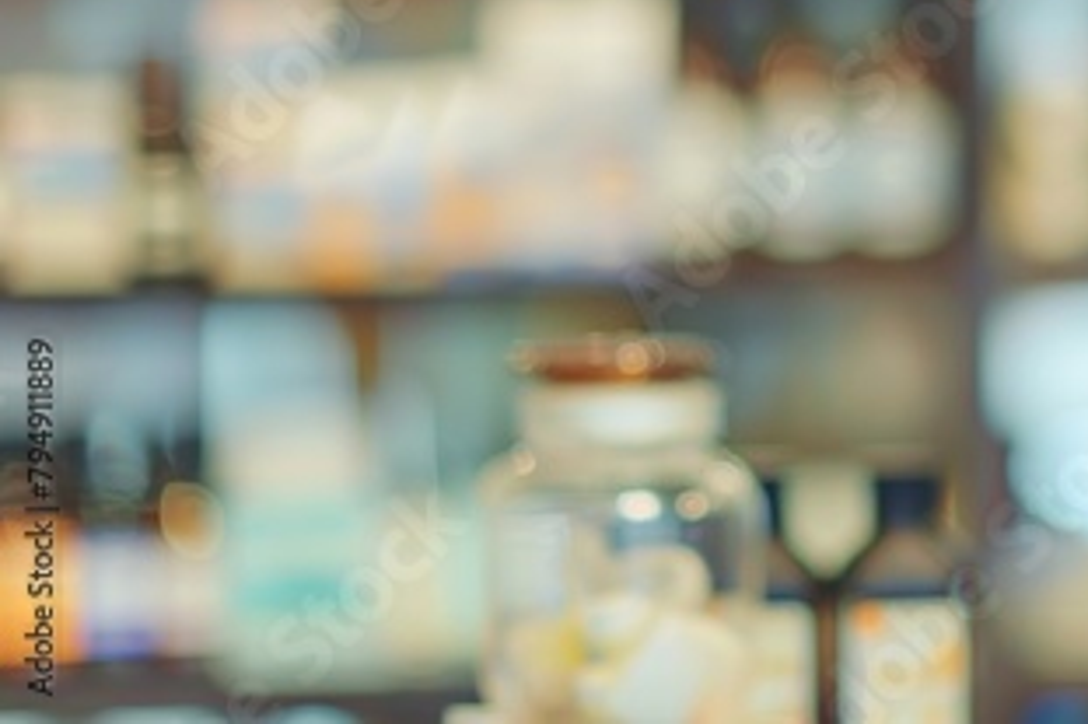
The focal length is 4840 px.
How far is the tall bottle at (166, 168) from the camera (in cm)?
243.1
